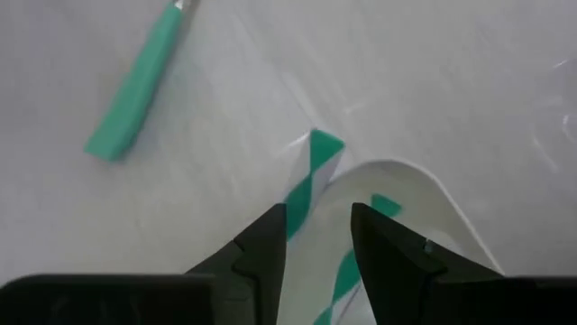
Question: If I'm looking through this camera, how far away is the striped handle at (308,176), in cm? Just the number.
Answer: 18.2

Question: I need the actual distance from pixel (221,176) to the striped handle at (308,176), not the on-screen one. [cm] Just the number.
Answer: 5.5

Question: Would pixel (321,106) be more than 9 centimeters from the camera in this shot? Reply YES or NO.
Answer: YES.

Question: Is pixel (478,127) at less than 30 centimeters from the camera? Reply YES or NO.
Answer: YES.

